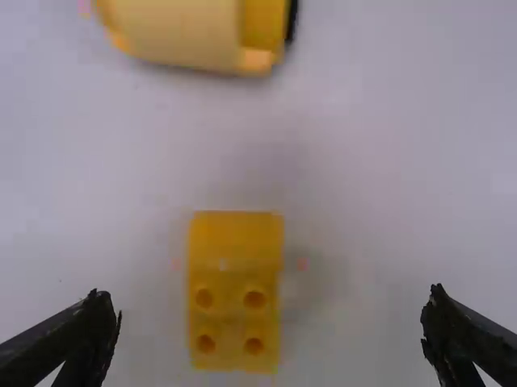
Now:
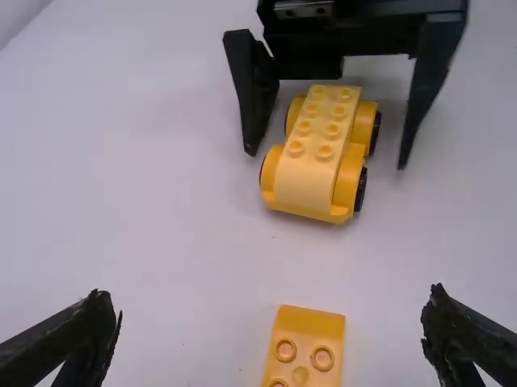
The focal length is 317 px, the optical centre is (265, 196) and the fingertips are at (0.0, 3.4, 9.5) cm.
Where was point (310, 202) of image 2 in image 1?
[203, 50]
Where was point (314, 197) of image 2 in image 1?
[207, 40]
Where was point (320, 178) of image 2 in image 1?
[209, 3]
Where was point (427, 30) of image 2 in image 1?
out of view
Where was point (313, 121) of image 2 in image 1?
out of view
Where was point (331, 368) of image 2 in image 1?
[265, 301]
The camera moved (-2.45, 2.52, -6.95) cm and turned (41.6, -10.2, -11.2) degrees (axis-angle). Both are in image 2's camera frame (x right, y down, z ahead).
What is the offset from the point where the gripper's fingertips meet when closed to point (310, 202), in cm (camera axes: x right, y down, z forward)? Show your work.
Same point in image 1: (203, 50)
Lens distortion: small
Without the rotation = (203, 50) rotated by (-41.6, 10.2, 11.2) degrees = (269, 289)
Parallax in y = 289 − 202 = 87 px
Pixels from centre = 289 − 196 = 93 px
Depth = (focal length × move down − pixels from centre × move ahead) / parallax = (317 × 2.52 − 93 × (-6.95)) / 87 = (798.84 − (-646.35)) / 87 = 1445.19 / 87 = 16.6 cm
Right of the camera = (x − centre x) × depth / focal length = (310 − 265) × 16.6 / 317 = 2.4 cm
Down from the camera = (y − centre y) × depth / focal length = (202 − 196) × 16.6 / 317 = 0.3 cm
Offset = (right, down, depth) − fingertips = (2.4, 0.3, 16.6) − (0.0, 3.4, 9.5) = (2.4, -3.1, 7.1) cm
Between the fingers? no
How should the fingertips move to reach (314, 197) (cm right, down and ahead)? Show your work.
Same point in image 1: (207, 40)
Lens distortion: small
Without the rotation = (207, 40) rotated by (-41.6, 10.2, 11.2) degrees = (275, 281)
Parallax in y = 281 − 197 = 84 px
Pixels from centre = 281 − 196 = 85 px
Depth = (focal length × move down − pixels from centre × move ahead) / parallax = (317 × 2.52 − 85 × (-6.95)) / 84 = (798.84 − (-590.75)) / 84 = 1389.59 / 84 = 16.5 cm
Right of the camera = (x − centre x) × depth / focal length = (314 − 265) × 16.5 / 317 = 2.6 cm
Down from the camera = (y − centre y) × depth / focal length = (197 − 196) × 16.5 / 317 = 0.1 cm
Offset = (right, down, depth) − fingertips = (2.6, 0.1, 16.5) − (0.0, 3.4, 9.5) = (2.6, -3.3, 7.0) cm
Between the fingers? no
